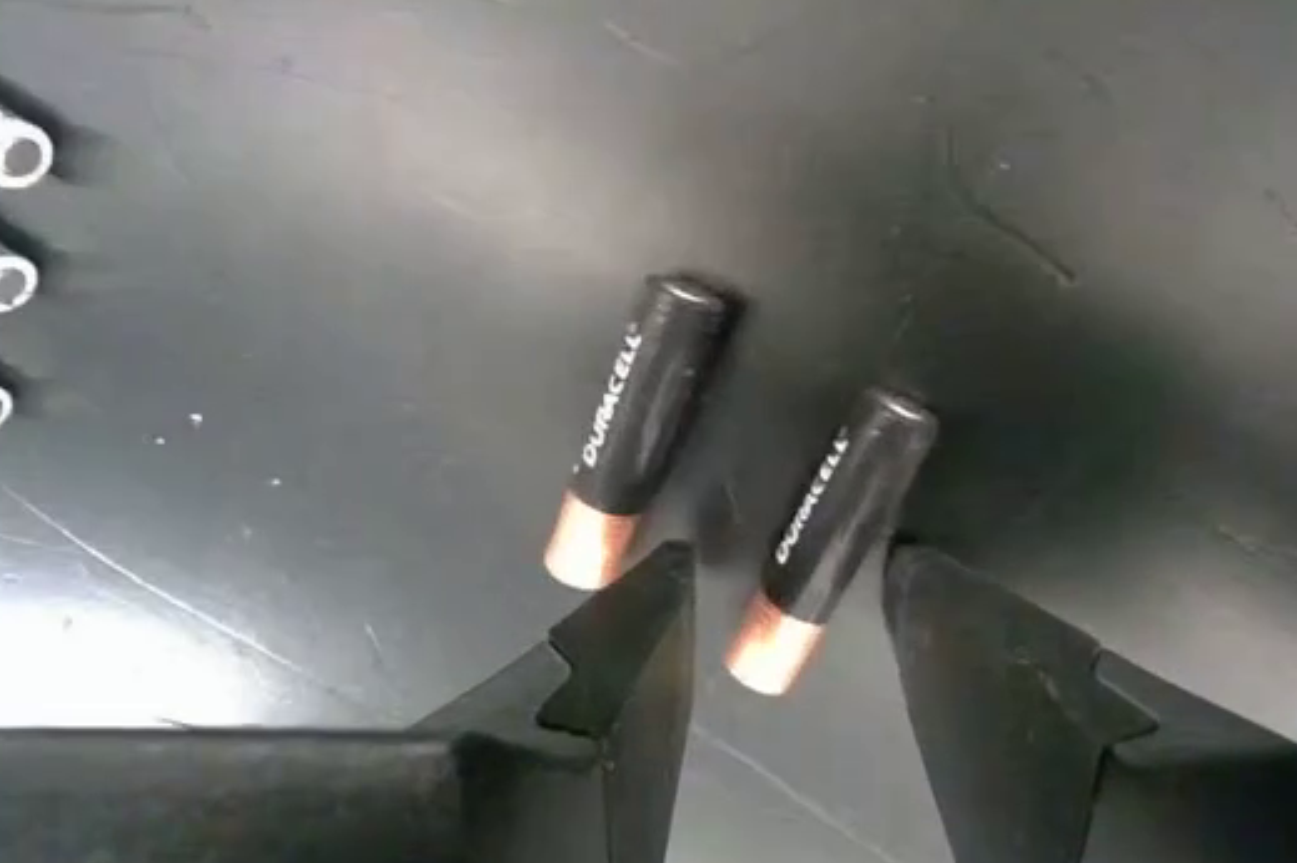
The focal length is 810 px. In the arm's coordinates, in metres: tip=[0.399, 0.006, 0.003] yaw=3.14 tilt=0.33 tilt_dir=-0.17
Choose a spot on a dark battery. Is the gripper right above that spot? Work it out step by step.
Dark battery: pixel (826, 535)
Where the gripper would land: (802, 582)
Gap right in the picture ≈ 0.003 m
Gap up in the picture ≈ 0.007 m
Picture right, in the arm's axes = (cos(yaw), sin(yaw)) = (cos(3.14), sin(3.14)) = (-1.000, 0.002)
Picture up, in the arm's axes = (-sin(yaw), cos(yaw)) = (-0.002, -1.000)
Move = gap right · picture right + gap up · picture up = 0.003 · (-1.000, 0.002) + 0.007 · (-0.002, -1.000) = (-0.003, -0.007) m
New position = tip + move = (0.399, 0.006) + (-0.003, -0.007) = (0.396, -0.001) m
Distance to move = √((-0.003)² + (-0.007)²) = 0.008 m
Lined up (within 0.02 m)? 0.008 < 0.02, so yes
